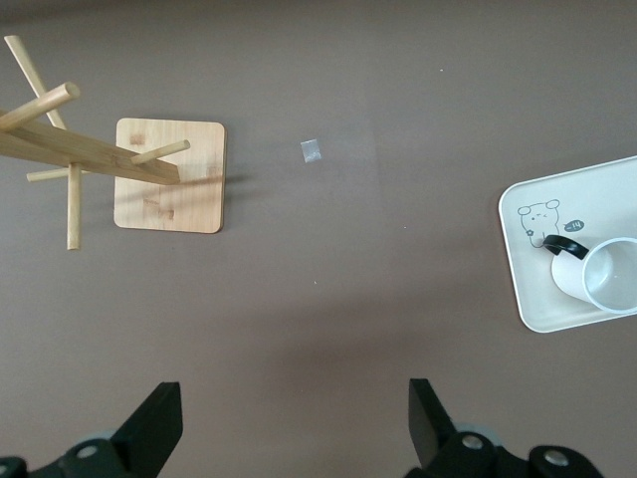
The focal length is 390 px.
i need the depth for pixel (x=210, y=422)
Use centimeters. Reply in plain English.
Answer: Looking through the camera, pixel (x=210, y=422) is about 58.6 centimeters away.
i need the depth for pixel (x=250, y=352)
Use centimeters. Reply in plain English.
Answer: Looking through the camera, pixel (x=250, y=352) is about 57.8 centimeters away.
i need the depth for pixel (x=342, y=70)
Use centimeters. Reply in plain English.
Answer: Looking through the camera, pixel (x=342, y=70) is about 54.7 centimeters away.
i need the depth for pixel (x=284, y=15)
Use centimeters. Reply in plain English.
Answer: Looking through the camera, pixel (x=284, y=15) is about 54.7 centimeters away.
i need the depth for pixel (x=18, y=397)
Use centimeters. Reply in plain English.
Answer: Looking through the camera, pixel (x=18, y=397) is about 59.7 centimeters away.
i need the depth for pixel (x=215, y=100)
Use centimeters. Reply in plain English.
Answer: Looking through the camera, pixel (x=215, y=100) is about 55.8 centimeters away.
